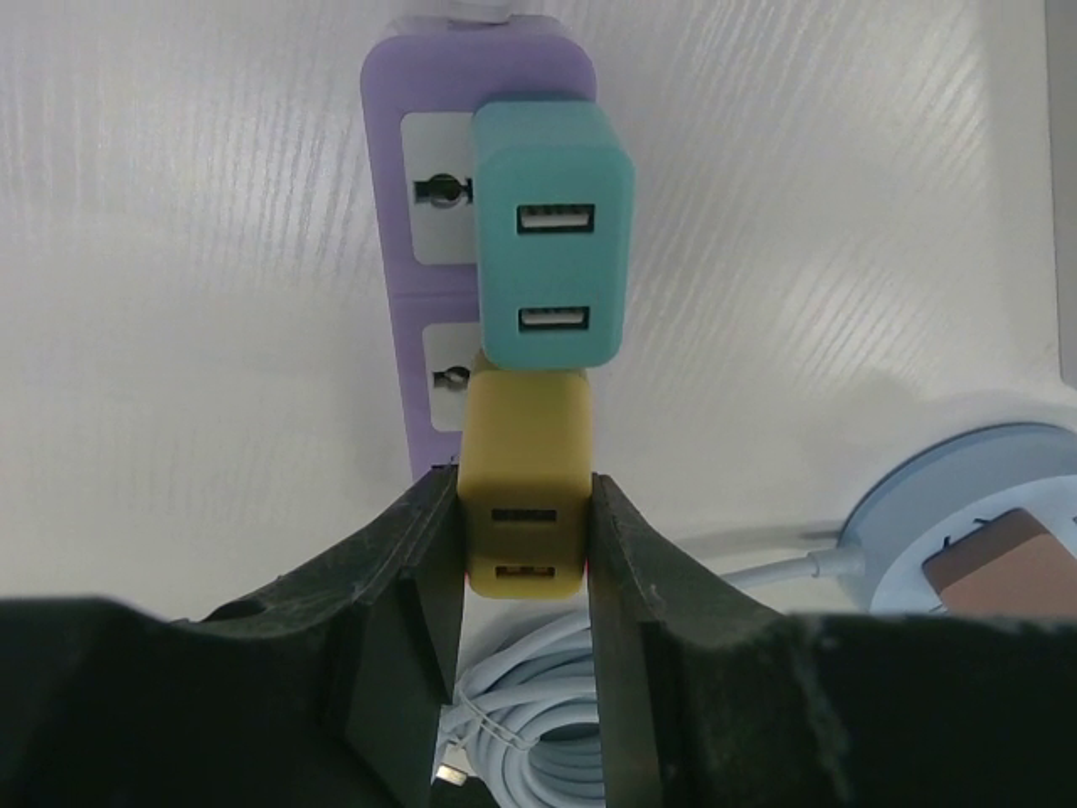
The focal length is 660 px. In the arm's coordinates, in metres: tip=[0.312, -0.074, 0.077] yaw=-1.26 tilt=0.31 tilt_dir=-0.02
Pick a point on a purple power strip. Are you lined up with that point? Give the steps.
Purple power strip: at (435, 66)
Where the gripper would land: (525, 481)
Gap right in the image ≈ -0.014 m
Gap up in the image ≈ 0.081 m
Image right, in the arm's axes = (cos(yaw), sin(yaw)) = (cos(-1.26), sin(-1.26)) = (0.306, -0.952)
Image up, in the arm's axes = (-sin(yaw), cos(yaw)) = (0.952, 0.306)
Move = gap right × image right + gap up × image up = -0.014 × (0.306, -0.952) + 0.081 × (0.952, 0.306) = (0.073, 0.038) m
New position = tip + move = (0.312, -0.074) + (0.073, 0.038) = (0.385, -0.036) m
Length of the move = √(0.073² + 0.038²) = 0.082 m
Lined up (within 0.02 m)? 0.082 ≥ 0.02, so no
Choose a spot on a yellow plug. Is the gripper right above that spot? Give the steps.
Yellow plug: at (525, 450)
Where the gripper would land: (525, 481)
Gap right in the image ≈ -0.001 m
Gap up in the image ≈ 0.021 m
Image right, in the arm's axes = (cos(yaw), sin(yaw)) = (cos(-1.26), sin(-1.26)) = (0.306, -0.952)
Image up, in the arm's axes = (-sin(yaw), cos(yaw)) = (0.952, 0.306)
Move = gap right × image right + gap up × image up = -0.001 × (0.306, -0.952) + 0.021 × (0.952, 0.306) = (0.020, 0.007) m
New position = tip + move = (0.312, -0.074) + (0.020, 0.007) = (0.332, -0.067) m
Length of the move = √(0.020² + 0.007²) = 0.021 m
Lined up (within 0.02 m)? 0.021 ≥ 0.02, so no
